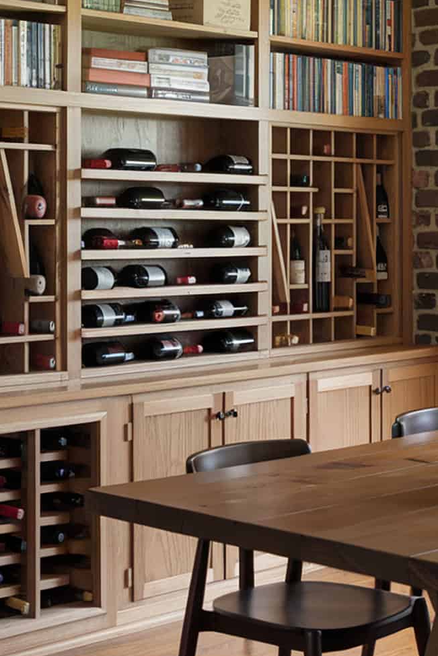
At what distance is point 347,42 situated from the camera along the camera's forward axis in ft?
18.7

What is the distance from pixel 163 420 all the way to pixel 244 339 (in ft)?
2.31

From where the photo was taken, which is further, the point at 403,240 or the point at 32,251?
the point at 403,240

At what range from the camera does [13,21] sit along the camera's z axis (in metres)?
4.43

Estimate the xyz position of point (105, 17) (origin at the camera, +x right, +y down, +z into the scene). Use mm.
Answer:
(-420, -1149, 4714)

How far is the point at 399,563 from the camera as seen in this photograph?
7.85 feet

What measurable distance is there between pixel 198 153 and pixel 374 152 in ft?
3.10

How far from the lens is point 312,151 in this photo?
18.6ft

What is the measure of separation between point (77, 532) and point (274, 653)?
2.61 ft

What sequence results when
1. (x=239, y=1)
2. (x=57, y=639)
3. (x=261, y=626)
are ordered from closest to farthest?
(x=261, y=626) → (x=57, y=639) → (x=239, y=1)

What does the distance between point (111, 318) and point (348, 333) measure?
5.06ft

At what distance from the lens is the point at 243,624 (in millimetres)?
3099

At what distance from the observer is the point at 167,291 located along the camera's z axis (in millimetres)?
4910

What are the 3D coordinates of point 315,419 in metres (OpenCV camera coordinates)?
(0.39, 0.37, 5.29)

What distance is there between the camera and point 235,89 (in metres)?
5.22

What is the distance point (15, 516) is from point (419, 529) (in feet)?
6.55

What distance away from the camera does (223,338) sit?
17.2ft

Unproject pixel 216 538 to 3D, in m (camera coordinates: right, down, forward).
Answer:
(-0.01, 0.44, 2.70)

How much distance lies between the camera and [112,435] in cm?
454

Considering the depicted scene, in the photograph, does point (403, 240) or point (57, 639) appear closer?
point (57, 639)

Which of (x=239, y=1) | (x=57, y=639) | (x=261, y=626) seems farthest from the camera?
(x=239, y=1)

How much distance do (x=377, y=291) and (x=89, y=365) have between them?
1.73 meters

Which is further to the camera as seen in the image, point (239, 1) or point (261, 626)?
point (239, 1)
